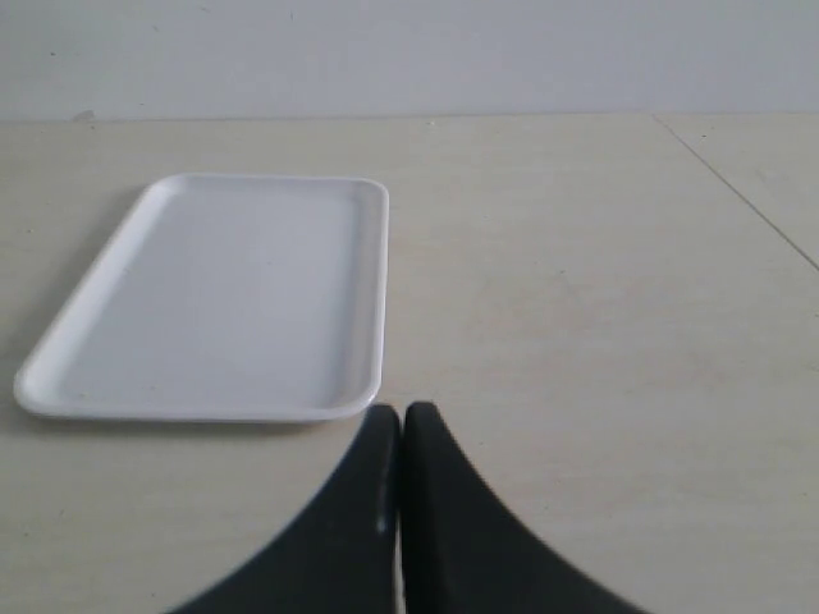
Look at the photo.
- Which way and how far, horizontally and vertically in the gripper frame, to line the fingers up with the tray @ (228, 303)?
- Move 0.112 m to the left and 0.085 m down.
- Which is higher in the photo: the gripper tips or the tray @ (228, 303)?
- The tray @ (228, 303) is higher in the photo.
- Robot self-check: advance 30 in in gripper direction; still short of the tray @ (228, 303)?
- no
